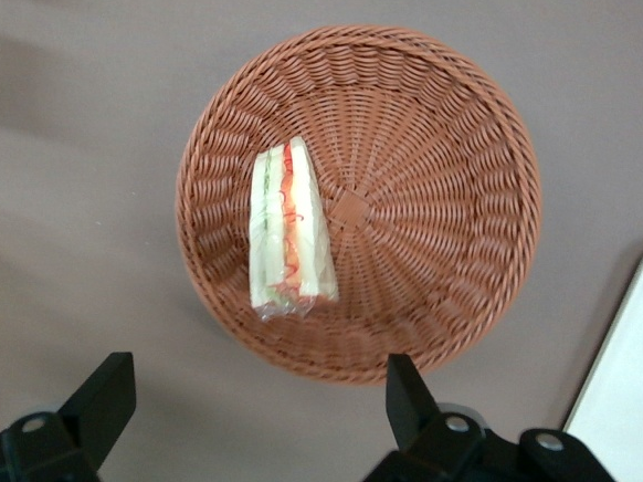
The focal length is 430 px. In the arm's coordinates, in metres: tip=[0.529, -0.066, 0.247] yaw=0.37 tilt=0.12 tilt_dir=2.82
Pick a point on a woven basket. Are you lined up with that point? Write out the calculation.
Woven basket: at (419, 144)
Spot straight below the gripper: (294, 283)
Gap right in the image ~ 0.102 m
Gap up in the image ~ 0.099 m
Image right, in the arm's axes = (cos(yaw), sin(yaw)) = (cos(0.37), sin(0.37)) = (0.932, 0.362)
Image up, in the arm's axes = (-sin(yaw), cos(yaw)) = (-0.362, 0.932)
Move = gap right * image right + gap up * image up = 0.102 * (0.932, 0.362) + 0.099 * (-0.362, 0.932) = (0.059, 0.129) m
New position = tip + move = (0.529, -0.066) + (0.059, 0.129) = (0.588, 0.063) m
Length of the move = sqrt(0.059**2 + 0.129**2) = 0.142 m
Lined up (within 0.02 m)? 0.142 >= 0.02, so no
